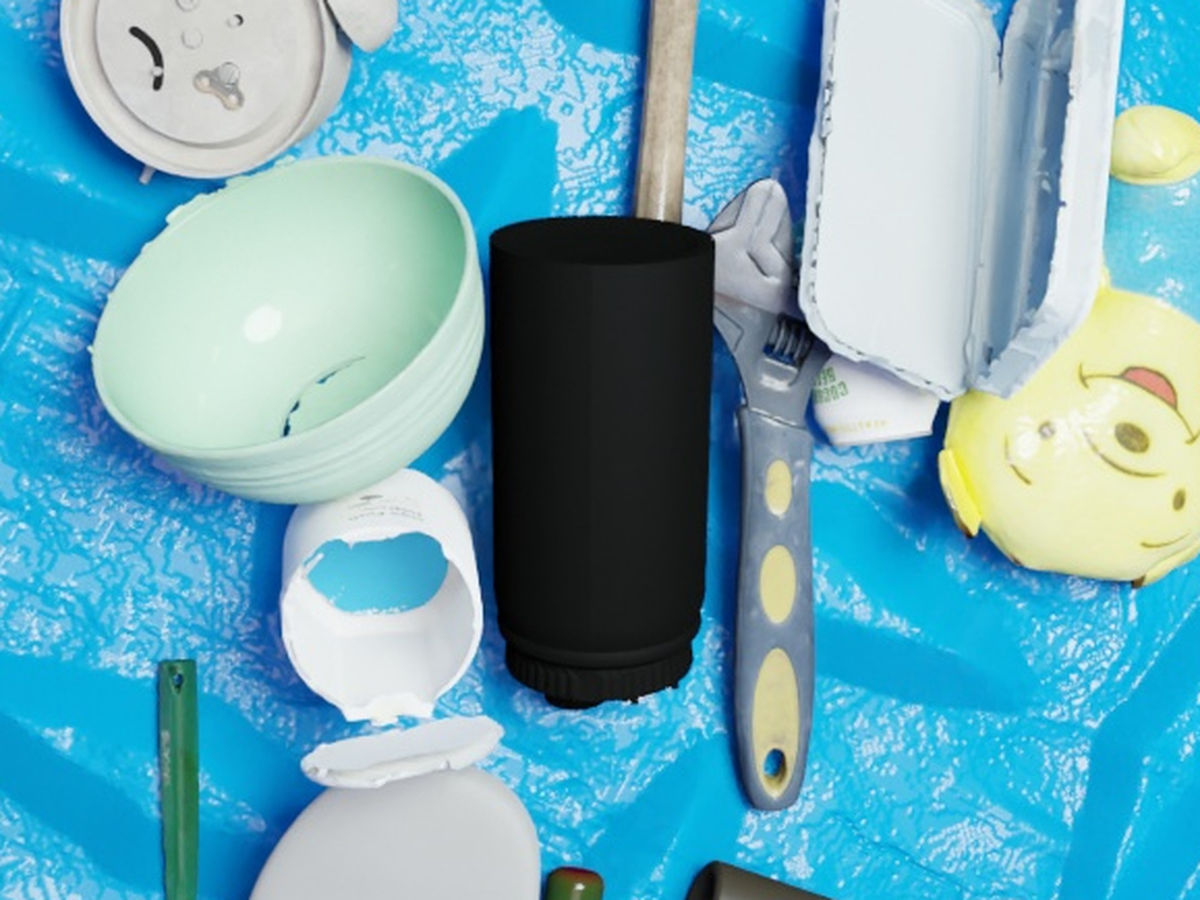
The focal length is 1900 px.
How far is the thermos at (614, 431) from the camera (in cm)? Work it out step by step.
Edges: (602, 216), (602, 702)
Real size across the view ≈ 19.3 cm
Size in the image = 702 - 216 = 486 px
Distance = focal length · real size / size in the image = 1900 · 19.3 / 486 = 75.5 cm
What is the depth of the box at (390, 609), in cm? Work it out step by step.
Edges: (362, 492), (408, 779)
Real size across the view ≈ 11.0 cm
Size in the image = √((408 - 362)² + (779 - 492)²) = 291 px
Distance = focal length · real size / size in the image = 1900 · 11.0 / 291 = 71.8 cm
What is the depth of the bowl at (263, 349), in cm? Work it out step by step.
Edges: (93, 334), (484, 334)
Real size across the view ≈ 15.1 cm
Size in the image = 484 - 93 = 391 px
Distance = focal length · real size / size in the image = 1900 · 15.1 / 391 = 73.4 cm
